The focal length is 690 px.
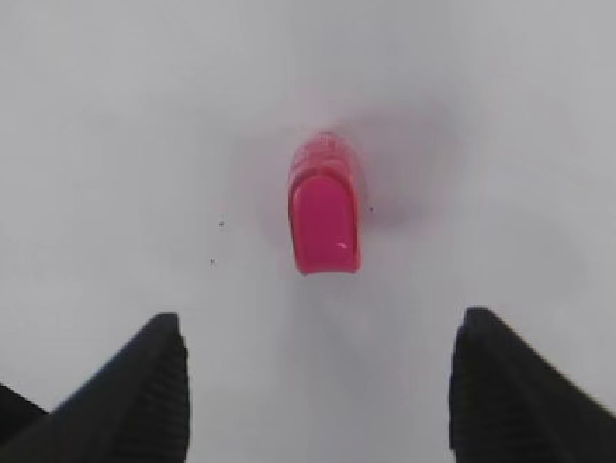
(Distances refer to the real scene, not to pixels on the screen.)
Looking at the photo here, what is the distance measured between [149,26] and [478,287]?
0.134 metres

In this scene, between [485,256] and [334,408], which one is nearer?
[485,256]

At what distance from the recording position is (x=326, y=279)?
0.762ft

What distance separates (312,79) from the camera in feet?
0.692

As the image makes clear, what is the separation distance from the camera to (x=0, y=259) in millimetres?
239

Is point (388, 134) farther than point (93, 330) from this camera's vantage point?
No

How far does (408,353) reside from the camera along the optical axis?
9.39 inches

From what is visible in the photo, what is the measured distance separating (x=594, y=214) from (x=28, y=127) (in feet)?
0.599

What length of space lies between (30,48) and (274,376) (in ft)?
0.442

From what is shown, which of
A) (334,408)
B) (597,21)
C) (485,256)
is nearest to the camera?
(597,21)

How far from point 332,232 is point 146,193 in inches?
2.86

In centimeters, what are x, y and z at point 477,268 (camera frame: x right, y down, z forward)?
(5.6, 1.2, 22.7)

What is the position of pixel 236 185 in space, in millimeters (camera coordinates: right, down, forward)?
(-23, -15, 224)

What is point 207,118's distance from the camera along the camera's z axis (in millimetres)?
218

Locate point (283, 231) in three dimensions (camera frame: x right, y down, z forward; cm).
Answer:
(-0.8, 0.0, 22.8)

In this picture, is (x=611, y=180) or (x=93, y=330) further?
(x=93, y=330)

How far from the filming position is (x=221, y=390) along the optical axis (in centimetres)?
24.9

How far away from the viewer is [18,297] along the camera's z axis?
0.799ft

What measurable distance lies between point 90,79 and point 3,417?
5.44 inches

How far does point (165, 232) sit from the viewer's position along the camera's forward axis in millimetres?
231

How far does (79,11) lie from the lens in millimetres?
210

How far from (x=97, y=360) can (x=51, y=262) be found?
0.039m

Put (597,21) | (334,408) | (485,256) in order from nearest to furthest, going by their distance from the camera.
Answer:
(597,21)
(485,256)
(334,408)
